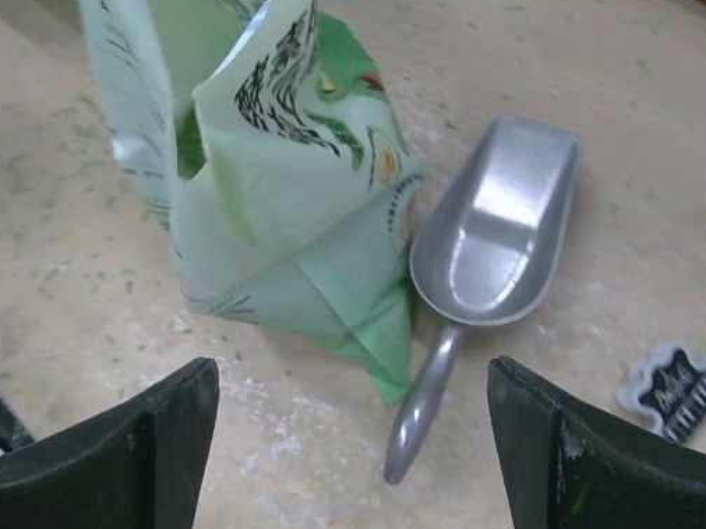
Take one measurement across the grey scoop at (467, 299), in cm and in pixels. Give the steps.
Real size ~ 6.7 cm
Opposite edges: (410, 260), (502, 323)
Size in the image = sqrt((502 - 410)**2 + (323 - 260)**2) = 112 px
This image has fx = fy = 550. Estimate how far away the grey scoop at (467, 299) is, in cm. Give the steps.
Distance from the camera = focal length * real size / size in the image = 550 * 6.7 / 112 = 32.9 cm
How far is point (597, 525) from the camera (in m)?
0.083
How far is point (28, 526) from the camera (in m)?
0.064
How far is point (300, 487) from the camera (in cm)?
34.1
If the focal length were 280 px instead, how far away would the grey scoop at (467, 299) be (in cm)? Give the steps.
Distance from the camera = focal length * real size / size in the image = 280 * 6.7 / 112 = 16.8 cm
